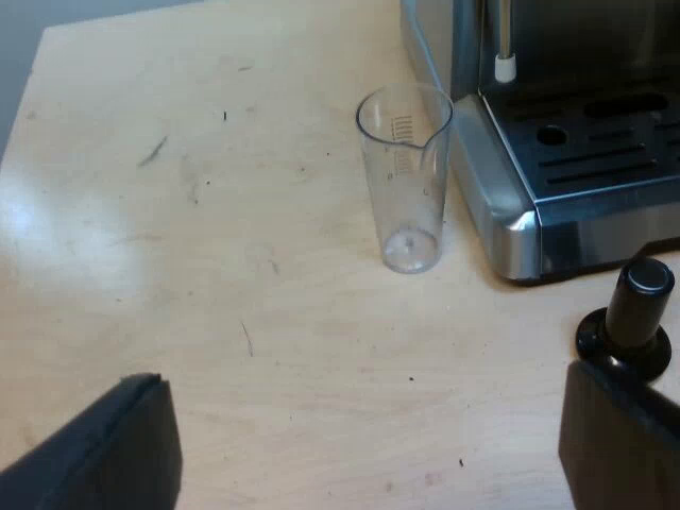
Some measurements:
- What distance is there between the spot at pixel x=551, y=28 and the spot at pixel x=510, y=439?
A) 258 mm B) 499 mm
- A
- depth from camera for the spot at pixel x=514, y=360
A) 185 mm B) 750 mm C) 372 mm D) 1511 mm
- C
- Please compare the spot at pixel x=551, y=28 and the spot at pixel x=510, y=439 and say which is nearer to the camera.
A) the spot at pixel x=551, y=28 B) the spot at pixel x=510, y=439
- B
- Which lies at the greater depth: the spot at pixel x=558, y=372 or the spot at pixel x=315, y=106?
A) the spot at pixel x=558, y=372 B) the spot at pixel x=315, y=106
- B
- How far is the spot at pixel x=315, y=106 to the spot at pixel x=517, y=147?
A) 204 mm B) 99 mm
- A
- What's the range from the camera to the spot at pixel x=517, y=147?
A) 197 mm B) 403 mm C) 827 mm
- B
